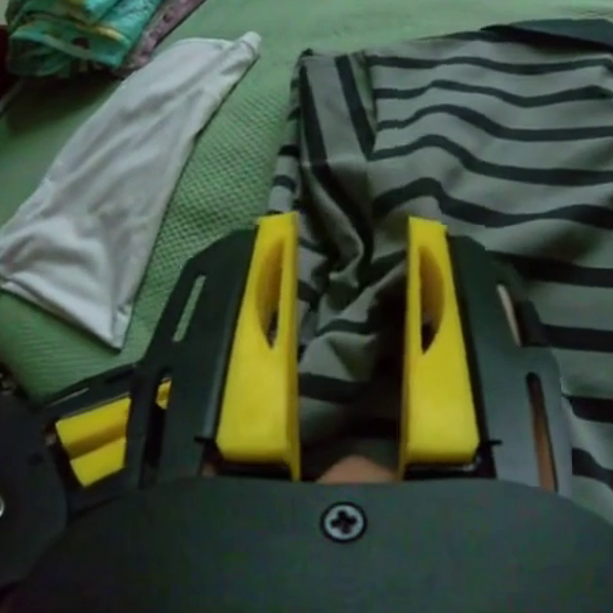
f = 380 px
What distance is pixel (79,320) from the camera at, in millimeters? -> Maybe 334 mm.
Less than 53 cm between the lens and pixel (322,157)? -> Yes
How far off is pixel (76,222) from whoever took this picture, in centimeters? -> About 37.7 cm.
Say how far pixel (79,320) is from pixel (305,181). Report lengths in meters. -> About 0.252 m, straight-line.
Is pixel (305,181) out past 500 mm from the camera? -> No
